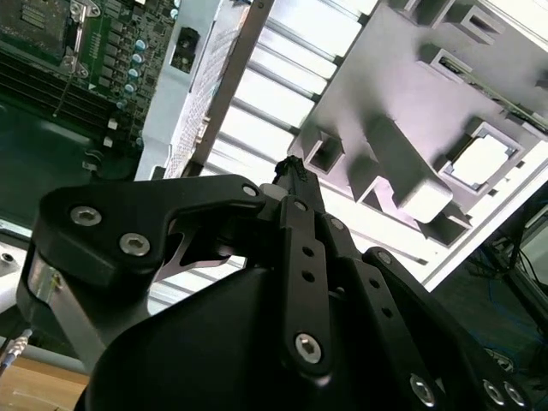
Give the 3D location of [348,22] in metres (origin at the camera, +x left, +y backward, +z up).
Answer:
(-0.067, -0.300, 0.161)

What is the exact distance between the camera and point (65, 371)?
83.1 centimetres

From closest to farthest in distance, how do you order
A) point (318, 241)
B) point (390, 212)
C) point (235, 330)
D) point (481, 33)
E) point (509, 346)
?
point (235, 330) → point (318, 241) → point (481, 33) → point (390, 212) → point (509, 346)

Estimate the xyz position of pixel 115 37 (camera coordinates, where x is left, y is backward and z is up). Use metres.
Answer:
(0.136, -0.289, 0.143)

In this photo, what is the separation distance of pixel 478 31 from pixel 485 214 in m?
0.217

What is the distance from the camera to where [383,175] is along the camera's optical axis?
1.089 feet

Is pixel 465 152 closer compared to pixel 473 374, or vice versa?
pixel 473 374

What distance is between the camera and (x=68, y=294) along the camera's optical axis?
2.83 inches

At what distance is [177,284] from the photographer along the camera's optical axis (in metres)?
0.473

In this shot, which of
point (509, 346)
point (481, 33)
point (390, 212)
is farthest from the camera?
point (509, 346)

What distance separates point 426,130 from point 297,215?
0.280 meters

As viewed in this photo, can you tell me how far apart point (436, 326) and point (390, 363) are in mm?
35

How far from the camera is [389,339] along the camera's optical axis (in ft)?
0.247

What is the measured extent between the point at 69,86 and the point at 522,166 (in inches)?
18.58

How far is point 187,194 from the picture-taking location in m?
0.100

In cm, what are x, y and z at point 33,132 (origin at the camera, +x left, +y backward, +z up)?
(22.8, -31.9, 6.7)

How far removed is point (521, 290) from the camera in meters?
1.008

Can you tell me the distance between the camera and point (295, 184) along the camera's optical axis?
0.146m

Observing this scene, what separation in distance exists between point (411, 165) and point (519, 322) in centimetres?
196.2

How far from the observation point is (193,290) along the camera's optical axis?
47.8 centimetres

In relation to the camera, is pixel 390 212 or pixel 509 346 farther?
pixel 509 346

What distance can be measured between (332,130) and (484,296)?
1.668 meters

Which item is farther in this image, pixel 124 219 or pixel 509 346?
pixel 509 346
